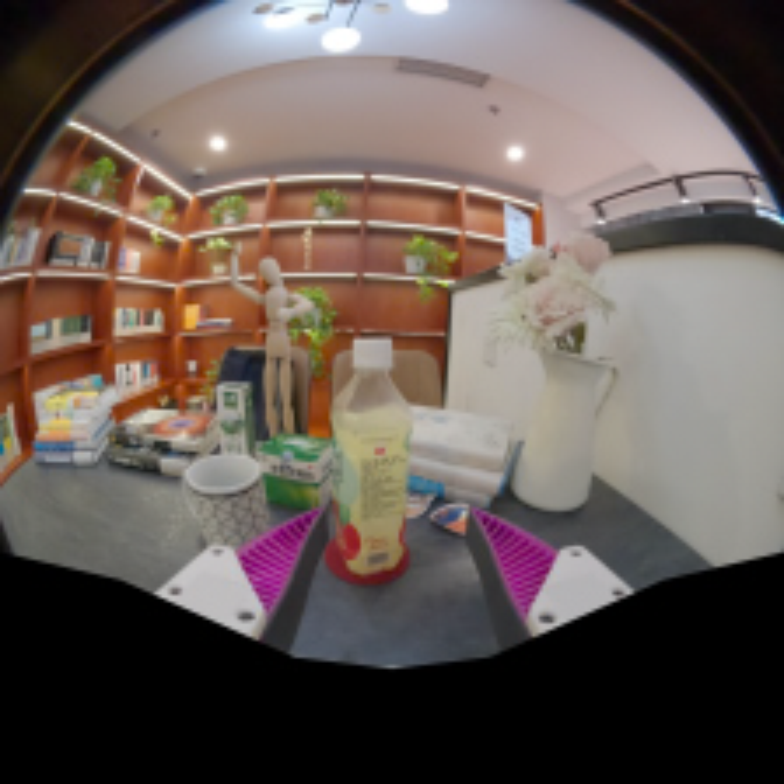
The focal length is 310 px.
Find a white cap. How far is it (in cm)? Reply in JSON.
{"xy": [369, 351], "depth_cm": 19.9}
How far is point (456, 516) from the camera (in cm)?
34.6
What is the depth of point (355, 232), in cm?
230.9
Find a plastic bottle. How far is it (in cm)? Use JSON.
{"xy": [372, 421], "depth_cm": 19.5}
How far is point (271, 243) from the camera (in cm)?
222.0
